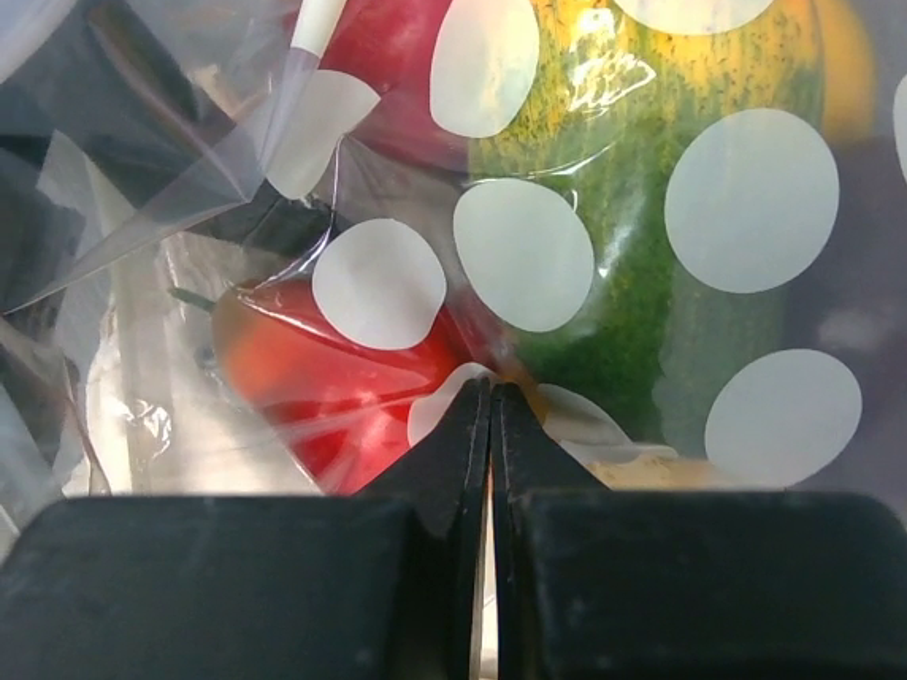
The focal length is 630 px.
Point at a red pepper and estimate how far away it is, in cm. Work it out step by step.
Location: (336, 395)
Endpoints: (278, 282), (406, 424)
Size in pixels = sqrt((406 - 278)**2 + (424 - 282)**2) = 191 px
Real size ~ 4.8 cm
Depth = focal length * real size / size in pixels = 630 * 4.8 / 191 = 15.8 cm
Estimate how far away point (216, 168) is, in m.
0.145
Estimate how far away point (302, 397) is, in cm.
16.1
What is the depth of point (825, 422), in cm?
13.0
